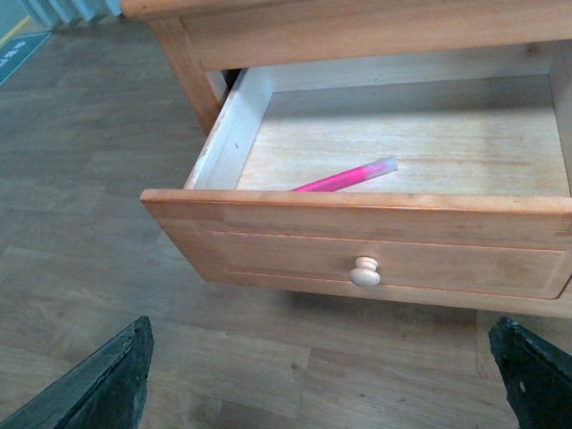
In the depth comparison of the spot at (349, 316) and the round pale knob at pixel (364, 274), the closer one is the round pale knob at pixel (364, 274).
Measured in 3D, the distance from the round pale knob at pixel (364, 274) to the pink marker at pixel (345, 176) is 140 millimetres.
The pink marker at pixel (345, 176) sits 433 millimetres from the camera.
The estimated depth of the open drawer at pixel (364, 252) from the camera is 329 millimetres.
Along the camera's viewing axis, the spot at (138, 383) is 90 millimetres out.
